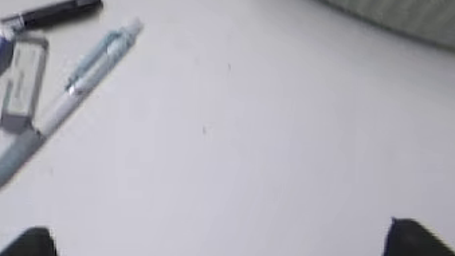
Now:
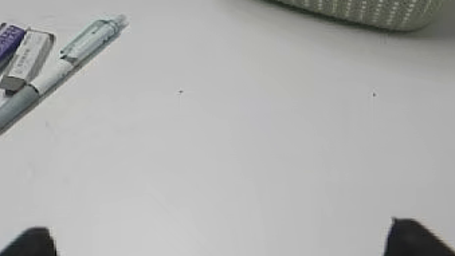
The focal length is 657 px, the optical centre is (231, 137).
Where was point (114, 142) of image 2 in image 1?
[130, 203]
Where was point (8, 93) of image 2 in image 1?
[7, 132]
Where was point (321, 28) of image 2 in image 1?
[373, 40]
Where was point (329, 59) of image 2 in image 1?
[379, 89]
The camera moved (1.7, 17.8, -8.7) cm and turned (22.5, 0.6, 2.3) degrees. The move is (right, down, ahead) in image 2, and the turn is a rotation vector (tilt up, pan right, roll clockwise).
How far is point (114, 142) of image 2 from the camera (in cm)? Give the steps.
Same point in image 1: (130, 203)
Lens distortion: small
Corrected for the turn = (130, 203) rotated by (-22.5, -0.6, -2.3) degrees = (118, 495)
Disparity in y = 495 - 142 = 353 px
Pixels from centre = 495 - 137 = 358 px
Depth = (focal length * move down - pixels from centre * move ahead) / disparity = (657 * 17.8 - 358 * (-8.7)) / 353 = (11694.6 - (-3114.6)) / 353 = 14809.2 / 353 = 42.0 cm
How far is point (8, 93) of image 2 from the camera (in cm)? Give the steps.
Same point in image 1: (7, 132)
Lens distortion: small
Corrected for the turn = (7, 132) rotated by (-22.5, -0.6, -2.3) degrees = (-14, 414)
Disparity in y = 414 - 93 = 321 px
Pixels from centre = 414 - 137 = 277 px
Depth = (focal length * move down - pixels from centre * move ahead) / disparity = (657 * 17.8 - 277 * (-8.7)) / 321 = (11694.6 - (-2409.9)) / 321 = 14104.5 / 321 = 43.9 cm
